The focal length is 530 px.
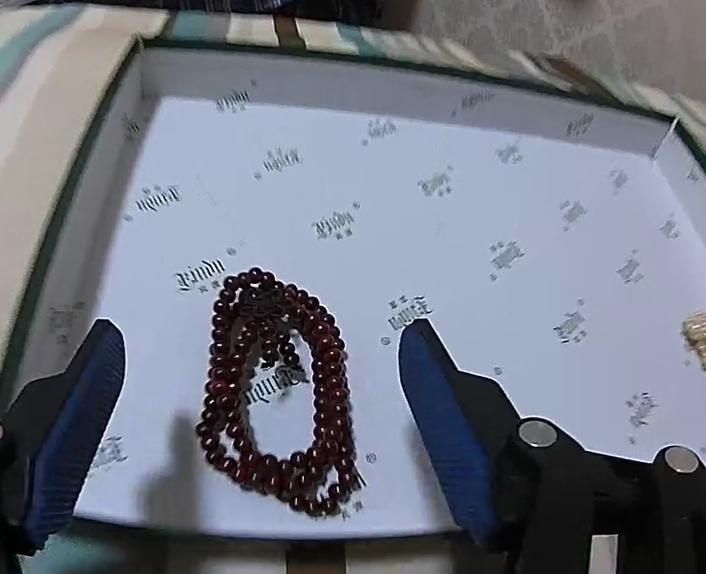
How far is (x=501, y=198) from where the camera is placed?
0.806 feet

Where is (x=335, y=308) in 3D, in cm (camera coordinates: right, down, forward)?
(-0.6, 0.8, 18.9)

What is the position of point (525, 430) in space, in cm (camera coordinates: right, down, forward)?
(2.9, 2.5, 8.3)

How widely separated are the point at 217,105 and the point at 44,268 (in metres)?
0.139

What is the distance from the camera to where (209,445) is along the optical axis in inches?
5.63

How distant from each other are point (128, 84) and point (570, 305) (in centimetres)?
21.8

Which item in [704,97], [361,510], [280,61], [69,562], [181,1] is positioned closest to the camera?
[69,562]

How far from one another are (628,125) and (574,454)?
27.3 cm

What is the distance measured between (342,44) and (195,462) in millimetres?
281

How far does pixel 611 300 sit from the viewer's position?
0.222m

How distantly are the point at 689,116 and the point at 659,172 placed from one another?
7.35 inches

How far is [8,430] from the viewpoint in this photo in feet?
0.226

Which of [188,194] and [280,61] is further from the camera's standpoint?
[280,61]

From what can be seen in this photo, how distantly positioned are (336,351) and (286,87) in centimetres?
14.2

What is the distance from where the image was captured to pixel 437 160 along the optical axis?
0.251 meters

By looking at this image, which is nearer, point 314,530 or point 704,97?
point 314,530

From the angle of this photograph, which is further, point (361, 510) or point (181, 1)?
point (181, 1)

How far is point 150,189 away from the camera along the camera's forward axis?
20.1 centimetres

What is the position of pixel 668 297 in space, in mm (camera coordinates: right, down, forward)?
(160, 12, 231)

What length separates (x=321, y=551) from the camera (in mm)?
138

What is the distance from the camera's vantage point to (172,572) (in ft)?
0.406

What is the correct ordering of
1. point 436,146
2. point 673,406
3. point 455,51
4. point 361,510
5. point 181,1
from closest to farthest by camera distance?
point 361,510
point 673,406
point 436,146
point 455,51
point 181,1

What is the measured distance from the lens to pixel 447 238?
0.727 feet
